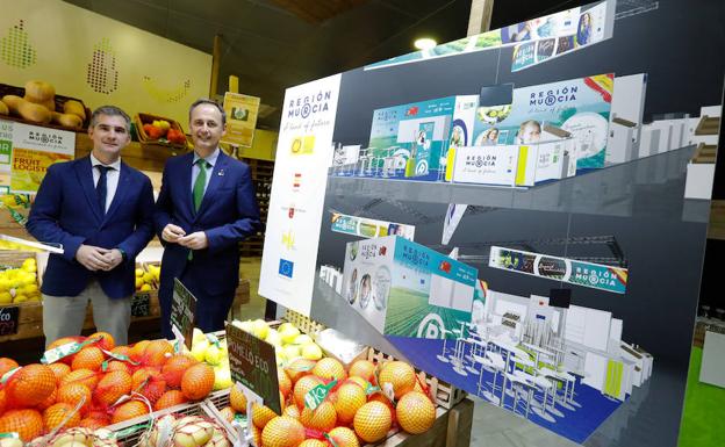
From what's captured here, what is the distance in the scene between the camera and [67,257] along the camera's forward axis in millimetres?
2031

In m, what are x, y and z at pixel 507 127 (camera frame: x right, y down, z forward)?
(0.35, -0.24, 1.00)

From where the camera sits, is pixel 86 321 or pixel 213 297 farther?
pixel 86 321

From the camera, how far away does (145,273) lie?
11.5ft

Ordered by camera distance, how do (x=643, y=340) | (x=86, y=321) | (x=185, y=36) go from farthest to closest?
(x=185, y=36) > (x=86, y=321) > (x=643, y=340)

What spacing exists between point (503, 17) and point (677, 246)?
4150 mm

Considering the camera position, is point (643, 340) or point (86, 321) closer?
point (643, 340)

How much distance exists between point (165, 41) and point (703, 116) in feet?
16.7

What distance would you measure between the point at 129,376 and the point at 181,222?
99 cm

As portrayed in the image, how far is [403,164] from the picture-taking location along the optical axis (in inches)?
48.5

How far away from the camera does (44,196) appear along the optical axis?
2.16m

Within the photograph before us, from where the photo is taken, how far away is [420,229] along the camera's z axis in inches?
46.2

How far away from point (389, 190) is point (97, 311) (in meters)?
1.95

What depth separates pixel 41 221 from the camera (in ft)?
6.94

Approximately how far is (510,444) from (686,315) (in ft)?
7.30

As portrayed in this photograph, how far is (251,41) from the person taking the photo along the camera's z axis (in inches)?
232

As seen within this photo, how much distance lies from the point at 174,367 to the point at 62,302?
134cm

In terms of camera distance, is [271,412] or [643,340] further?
[271,412]

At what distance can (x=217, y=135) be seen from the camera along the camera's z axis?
2.14 metres

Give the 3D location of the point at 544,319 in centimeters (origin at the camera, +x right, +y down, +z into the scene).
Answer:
(41, 22, 92)

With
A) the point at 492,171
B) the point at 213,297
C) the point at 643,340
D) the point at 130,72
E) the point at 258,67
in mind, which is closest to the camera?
the point at 643,340

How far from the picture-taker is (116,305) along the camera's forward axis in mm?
2279

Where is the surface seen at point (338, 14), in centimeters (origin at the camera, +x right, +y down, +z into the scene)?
(-27, -239, 468)
